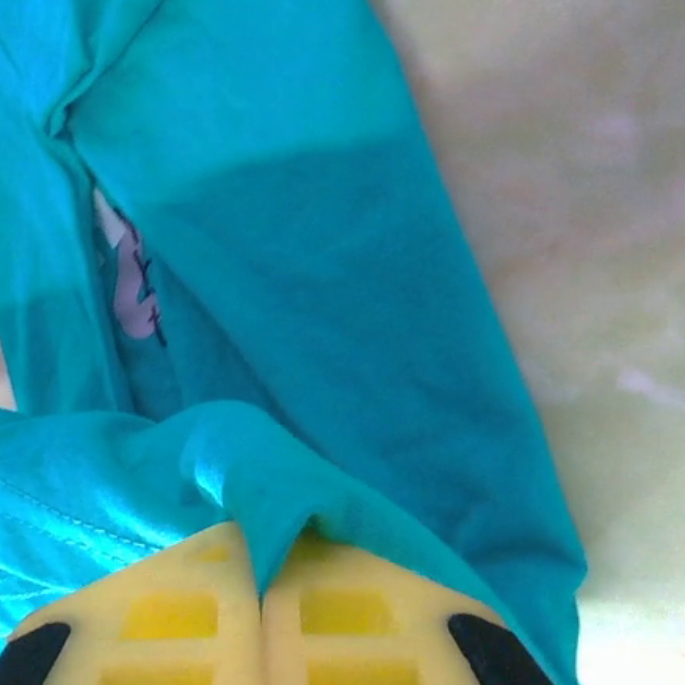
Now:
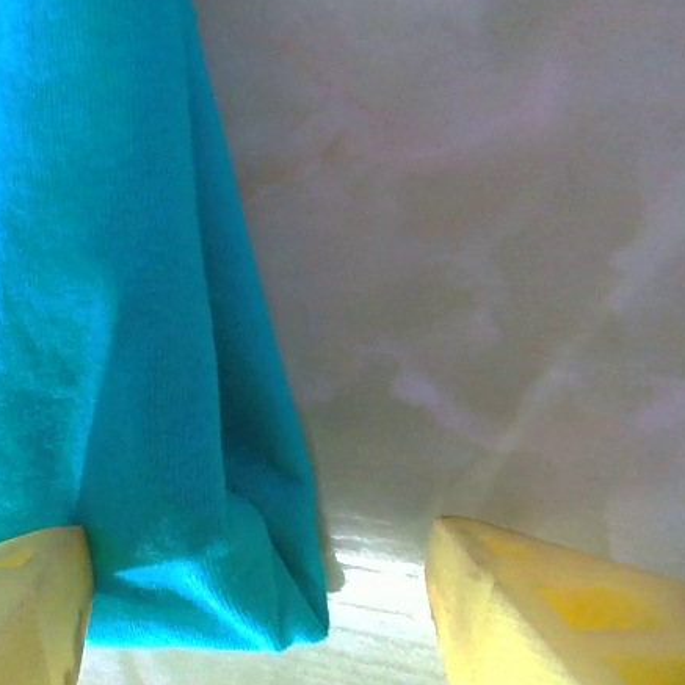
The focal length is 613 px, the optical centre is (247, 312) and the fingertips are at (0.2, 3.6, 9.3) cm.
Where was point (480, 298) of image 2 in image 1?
[667, 321]
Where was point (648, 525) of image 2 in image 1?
out of view
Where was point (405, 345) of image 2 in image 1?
[622, 356]
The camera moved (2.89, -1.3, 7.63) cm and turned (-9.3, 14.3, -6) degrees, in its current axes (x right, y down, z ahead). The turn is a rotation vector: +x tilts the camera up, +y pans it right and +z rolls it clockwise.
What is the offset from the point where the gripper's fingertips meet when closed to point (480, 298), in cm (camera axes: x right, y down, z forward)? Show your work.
Same point in image 1: (667, 321)
Lens distortion: small
Corrected for the turn = (667, 321) rotated by (9.3, -14.3, 6) degrees = (475, 257)
Disparity in y = 257 − 298 = -41 px
Pixels from centre = 257 − 312 = -55 px
Depth = (focal length × move down − pixels from centre × move ahead) / disparity = (613 × (-1.3) − (-55) × 7.63) / (-41) = (-796.9 − (-419.65)) / (-41) = -377.25 / (-41) = 9.2 cm
Right of the camera = (x − centre x) × depth / focal length = (480 − 247) × 9.2 / 613 = 3.5 cm
Down from the camera = (y − centre y) × depth / focal length = (298 − 312) × 9.2 / 613 = -0.2 cm
Offset = (right, down, depth) − fingertips = (3.5, -0.2, 9.2) − (0.2, 3.6, 9.3) = (3.3, -3.8, -0.1) cm
Would closing now pinch that exact spot? no
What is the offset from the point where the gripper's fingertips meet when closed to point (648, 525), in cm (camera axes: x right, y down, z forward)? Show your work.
Same point in image 1: out of view, so can't triangulate
Depth ≈ 8.5 cm
Right of the camera = (x − centre x) × depth / focal length = (648 − 247) × 8.5 / 613 = 5.6 cm
Down from the camera = (y − centre y) × depth / focal length = (525 − 312) × 8.5 / 613 = 3.0 cm
Offset = (right, down, depth) − fingertips = (5.6, 3.0, 8.5) − (0.2, 3.6, 9.3) = (5.4, -0.6, -0.8) cm
Would closing now pinch that exact spot? no
